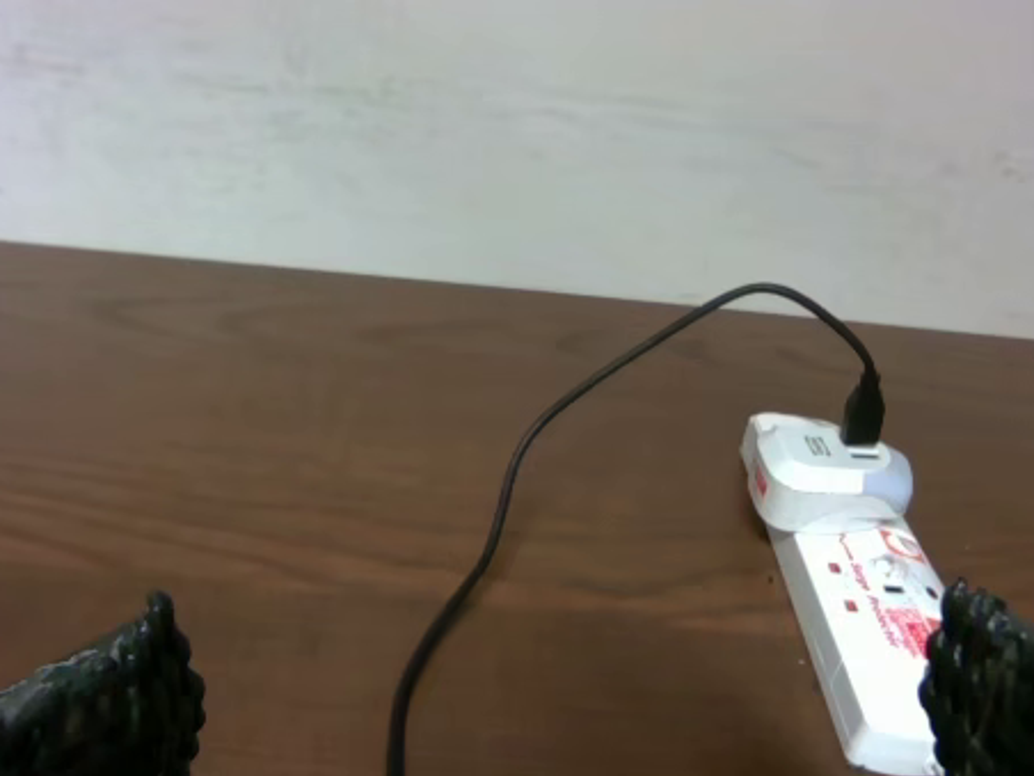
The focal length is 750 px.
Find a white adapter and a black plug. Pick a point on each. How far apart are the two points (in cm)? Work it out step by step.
White adapter: at (826, 488), depth ≈ 33.1 cm
Black plug: at (863, 404), depth ≈ 33.9 cm
Offset in the image plane ≈ 4.3 cm
Depth offset = 33.9 − 33.1 = 0.8 cm
Distance = √(offset in the image plane² + depth offset²) = √(4.3² + 0.8²) = 4.4 cm
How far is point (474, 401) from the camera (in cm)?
45.9
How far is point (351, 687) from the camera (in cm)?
28.0
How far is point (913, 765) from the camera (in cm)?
26.3
